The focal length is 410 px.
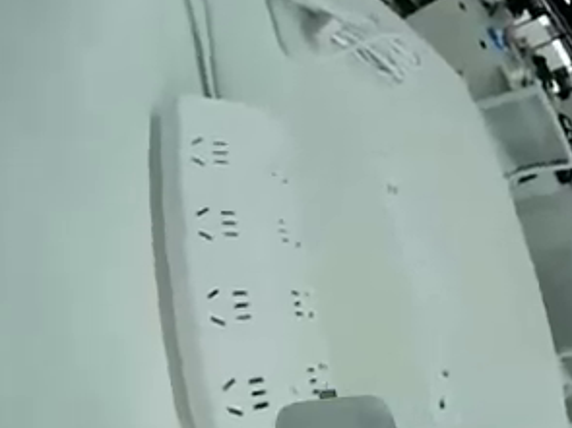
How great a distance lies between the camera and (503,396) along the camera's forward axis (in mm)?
450

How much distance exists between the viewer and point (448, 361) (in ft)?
1.24

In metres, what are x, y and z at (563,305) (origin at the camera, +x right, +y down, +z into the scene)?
(0.690, 0.212, 0.839)

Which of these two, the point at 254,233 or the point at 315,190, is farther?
the point at 315,190

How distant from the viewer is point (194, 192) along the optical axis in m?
0.22

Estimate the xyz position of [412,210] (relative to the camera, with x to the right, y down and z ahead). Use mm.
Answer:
(139, -6, 442)

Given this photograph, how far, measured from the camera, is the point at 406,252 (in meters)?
0.40

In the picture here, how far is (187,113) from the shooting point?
23.8cm

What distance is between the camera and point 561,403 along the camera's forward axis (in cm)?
66.9

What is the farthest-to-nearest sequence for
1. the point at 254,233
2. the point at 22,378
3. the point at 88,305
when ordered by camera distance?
the point at 254,233, the point at 88,305, the point at 22,378

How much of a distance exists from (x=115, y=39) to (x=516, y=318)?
26.58 inches

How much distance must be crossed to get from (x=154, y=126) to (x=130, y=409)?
6.42 inches

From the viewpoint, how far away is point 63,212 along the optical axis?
0.18 metres

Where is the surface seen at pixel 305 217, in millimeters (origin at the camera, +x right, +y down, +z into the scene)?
(14, 3, 308)

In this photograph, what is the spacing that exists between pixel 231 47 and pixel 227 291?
22.0cm

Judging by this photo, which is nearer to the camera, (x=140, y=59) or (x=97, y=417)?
(x=97, y=417)

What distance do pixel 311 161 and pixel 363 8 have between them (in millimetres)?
424

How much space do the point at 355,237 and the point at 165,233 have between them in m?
0.18

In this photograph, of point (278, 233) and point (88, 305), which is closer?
point (88, 305)

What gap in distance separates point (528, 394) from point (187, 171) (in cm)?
61.9

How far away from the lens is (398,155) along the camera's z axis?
0.47 m

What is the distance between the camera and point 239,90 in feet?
1.03

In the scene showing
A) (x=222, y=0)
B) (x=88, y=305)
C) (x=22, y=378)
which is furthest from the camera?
(x=222, y=0)
